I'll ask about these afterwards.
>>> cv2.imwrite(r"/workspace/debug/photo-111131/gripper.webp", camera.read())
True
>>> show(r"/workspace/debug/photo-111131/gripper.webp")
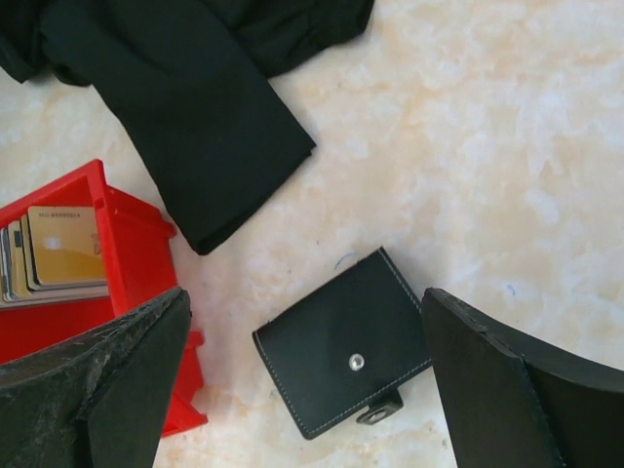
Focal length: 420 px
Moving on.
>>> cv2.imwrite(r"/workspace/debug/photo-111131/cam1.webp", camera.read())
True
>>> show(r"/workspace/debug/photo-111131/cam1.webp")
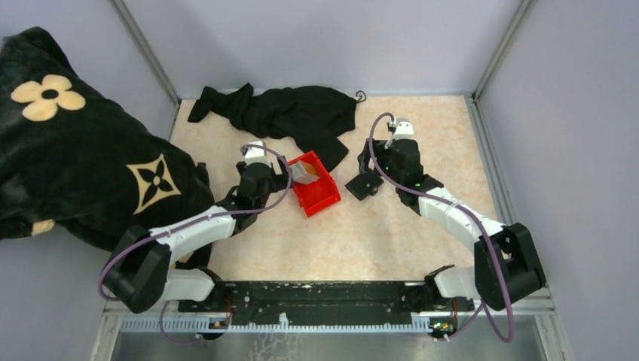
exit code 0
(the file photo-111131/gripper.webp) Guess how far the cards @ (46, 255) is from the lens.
About 27.4cm
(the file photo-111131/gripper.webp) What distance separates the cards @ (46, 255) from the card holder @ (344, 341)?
About 20.0cm
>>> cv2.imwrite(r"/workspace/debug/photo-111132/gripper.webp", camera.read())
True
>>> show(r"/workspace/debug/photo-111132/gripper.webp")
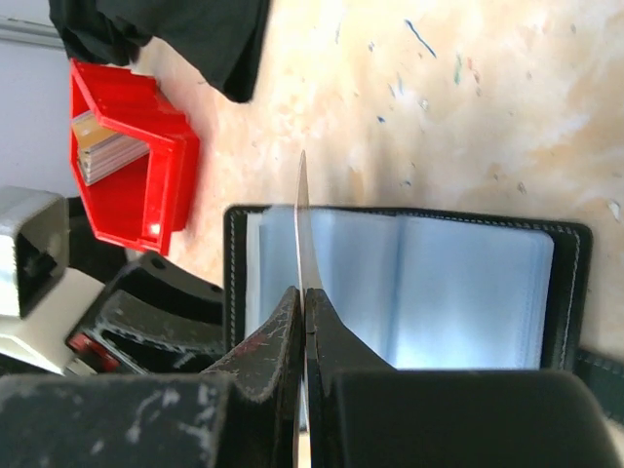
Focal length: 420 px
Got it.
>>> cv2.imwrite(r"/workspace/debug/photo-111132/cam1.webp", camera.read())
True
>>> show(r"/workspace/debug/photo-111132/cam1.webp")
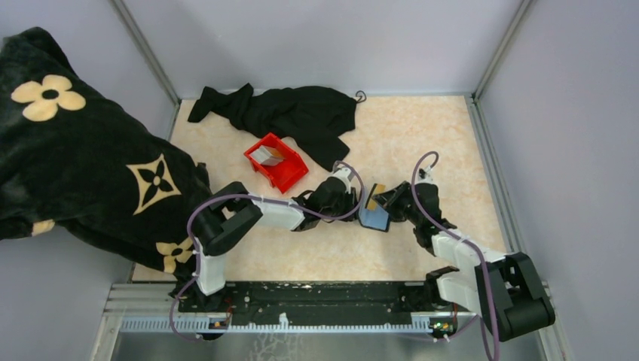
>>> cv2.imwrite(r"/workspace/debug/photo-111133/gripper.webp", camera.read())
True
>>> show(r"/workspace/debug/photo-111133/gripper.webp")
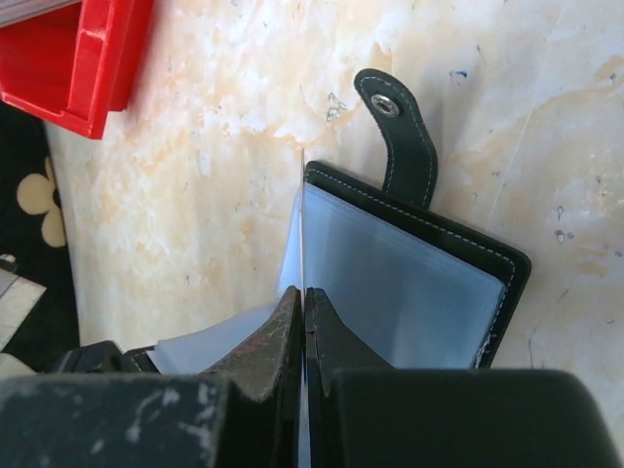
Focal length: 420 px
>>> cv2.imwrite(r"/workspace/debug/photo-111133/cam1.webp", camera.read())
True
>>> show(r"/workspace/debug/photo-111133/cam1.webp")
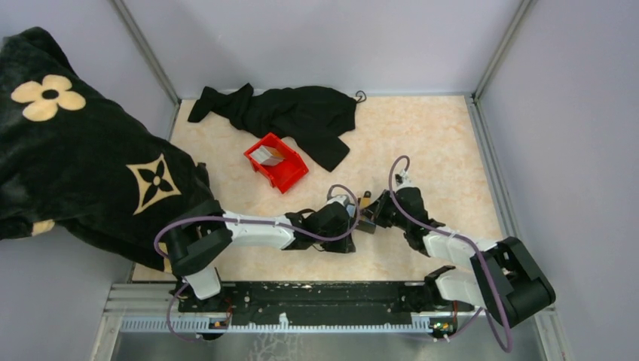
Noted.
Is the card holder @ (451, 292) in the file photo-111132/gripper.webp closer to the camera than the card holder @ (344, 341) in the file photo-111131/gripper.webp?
Yes
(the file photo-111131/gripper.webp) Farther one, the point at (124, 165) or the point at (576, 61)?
The point at (124, 165)
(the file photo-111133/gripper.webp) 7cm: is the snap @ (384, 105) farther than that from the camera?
Yes
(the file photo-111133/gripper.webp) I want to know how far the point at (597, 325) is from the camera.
About 11.9cm
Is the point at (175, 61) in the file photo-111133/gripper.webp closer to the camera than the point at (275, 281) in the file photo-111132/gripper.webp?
No
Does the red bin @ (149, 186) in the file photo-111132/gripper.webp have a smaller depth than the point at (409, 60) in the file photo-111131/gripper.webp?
No
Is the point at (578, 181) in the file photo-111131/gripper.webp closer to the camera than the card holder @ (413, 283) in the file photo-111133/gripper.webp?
No
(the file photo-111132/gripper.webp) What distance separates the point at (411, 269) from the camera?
About 17.1cm
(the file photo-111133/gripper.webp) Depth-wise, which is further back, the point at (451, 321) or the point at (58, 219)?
The point at (58, 219)
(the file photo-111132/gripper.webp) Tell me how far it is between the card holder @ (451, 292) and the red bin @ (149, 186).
About 29.3cm
